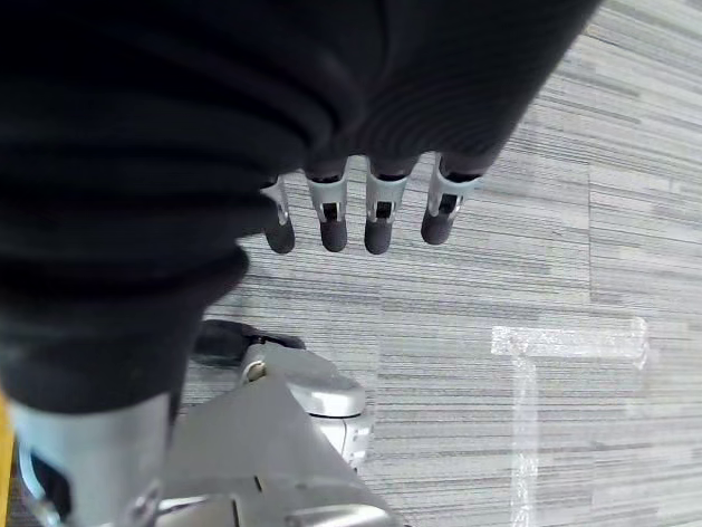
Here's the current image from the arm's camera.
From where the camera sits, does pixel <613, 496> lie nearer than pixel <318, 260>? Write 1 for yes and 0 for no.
0

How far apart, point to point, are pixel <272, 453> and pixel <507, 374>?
68.4 cm

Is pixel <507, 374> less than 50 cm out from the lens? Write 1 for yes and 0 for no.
0

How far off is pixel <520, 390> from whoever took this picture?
73.7 cm

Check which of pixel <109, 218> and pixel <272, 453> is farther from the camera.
pixel <272, 453>

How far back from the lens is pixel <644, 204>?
88.6 cm

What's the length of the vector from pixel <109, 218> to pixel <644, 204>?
111.9 cm

